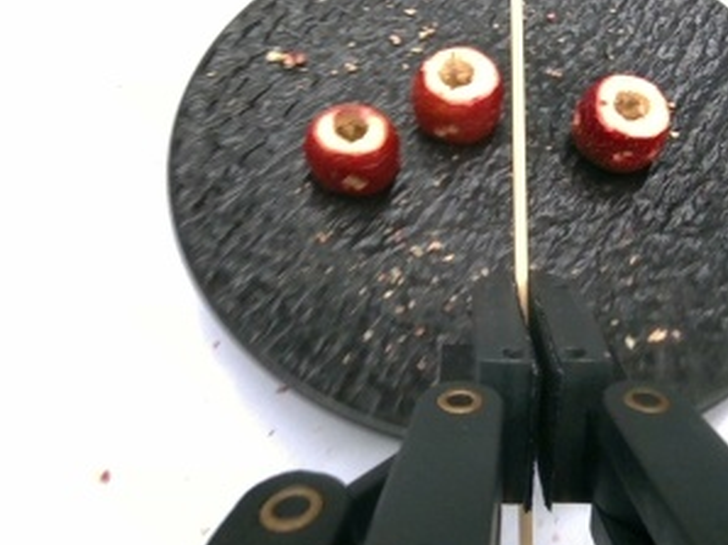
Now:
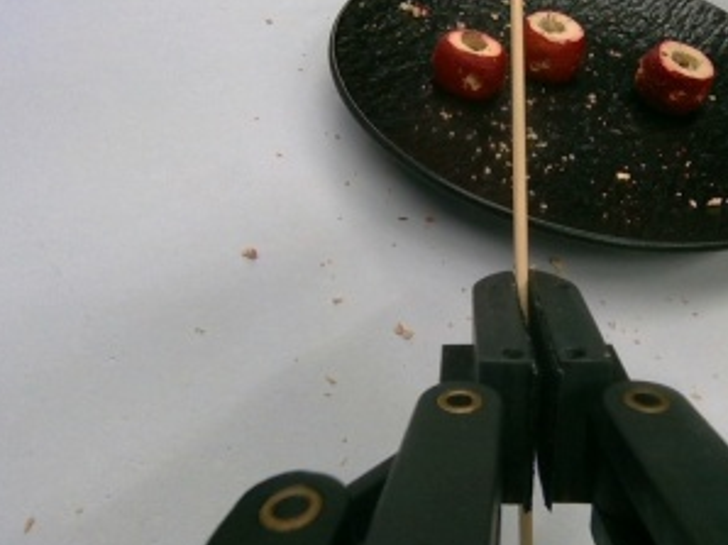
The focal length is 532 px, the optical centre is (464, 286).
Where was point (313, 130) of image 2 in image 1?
[175, 263]
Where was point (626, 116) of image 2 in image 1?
[561, 181]
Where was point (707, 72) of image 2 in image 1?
[660, 120]
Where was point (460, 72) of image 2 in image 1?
[336, 175]
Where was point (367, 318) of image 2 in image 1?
out of view
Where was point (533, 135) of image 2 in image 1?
[437, 244]
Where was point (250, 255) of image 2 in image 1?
[102, 475]
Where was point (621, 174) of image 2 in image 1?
hidden
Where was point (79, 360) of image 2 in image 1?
out of view
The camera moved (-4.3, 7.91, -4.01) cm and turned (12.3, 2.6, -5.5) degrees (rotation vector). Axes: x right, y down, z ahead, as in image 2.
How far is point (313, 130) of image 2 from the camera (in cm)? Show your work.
Match in image 1: (175, 263)
Lens distortion: small
Corrected for the turn = (175, 263) rotated by (-12.3, -2.6, 5.5) degrees = (138, 349)
Shift in y = 349 − 130 = 219 px
Pixels from centre = 349 − 286 = 63 px
Depth = (focal length × move down − pixels from centre × move ahead) / shift = (532 × 7.91 − 63 × (-4.01)) / 219 = (4208.12 − (-252.63)) / 219 = 4460.75 / 219 = 20.4 cm
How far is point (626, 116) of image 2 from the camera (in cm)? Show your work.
Match in image 1: (561, 181)
Lens distortion: small
Corrected for the turn = (561, 181) rotated by (-12.3, -2.6, 5.5) degrees = (539, 305)
Shift in y = 305 − 116 = 189 px
Pixels from centre = 305 − 286 = 19 px
Depth = (focal length × move down − pixels from centre × move ahead) / shift = (532 × 7.91 − 19 × (-4.01)) / 189 = (4208.12 − (-76.19)) / 189 = 4284.31 / 189 = 22.7 cm
